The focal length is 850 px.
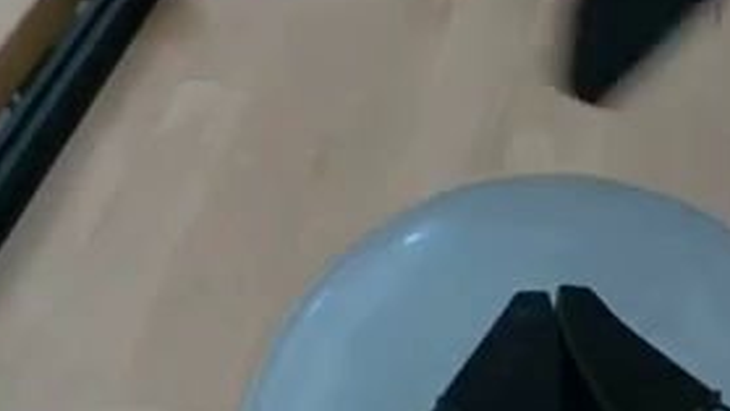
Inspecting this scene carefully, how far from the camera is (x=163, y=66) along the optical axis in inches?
14.45

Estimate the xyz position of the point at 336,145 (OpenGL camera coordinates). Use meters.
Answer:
(-0.010, 0.023, -0.324)

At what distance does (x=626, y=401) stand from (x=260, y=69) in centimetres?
29.8

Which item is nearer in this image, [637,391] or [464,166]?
[637,391]

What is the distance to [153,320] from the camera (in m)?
0.298

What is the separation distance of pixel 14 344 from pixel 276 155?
110 millimetres

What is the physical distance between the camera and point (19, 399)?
0.292 meters

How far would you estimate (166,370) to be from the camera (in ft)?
0.937

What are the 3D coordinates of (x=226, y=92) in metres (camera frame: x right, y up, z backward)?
(-0.054, 0.045, -0.350)

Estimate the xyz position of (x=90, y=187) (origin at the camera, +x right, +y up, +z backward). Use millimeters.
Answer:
(-103, 7, -338)

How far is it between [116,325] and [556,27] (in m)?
0.199

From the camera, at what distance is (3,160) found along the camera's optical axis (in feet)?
1.110

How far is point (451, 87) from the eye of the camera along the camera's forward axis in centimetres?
32.8

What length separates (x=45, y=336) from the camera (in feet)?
0.995

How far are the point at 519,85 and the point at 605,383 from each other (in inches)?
10.08

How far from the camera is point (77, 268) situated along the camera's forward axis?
0.317 m

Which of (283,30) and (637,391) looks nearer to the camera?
(637,391)

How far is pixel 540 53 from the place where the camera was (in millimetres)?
329

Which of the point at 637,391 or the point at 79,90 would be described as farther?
the point at 79,90

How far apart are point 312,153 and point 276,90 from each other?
0.038 m
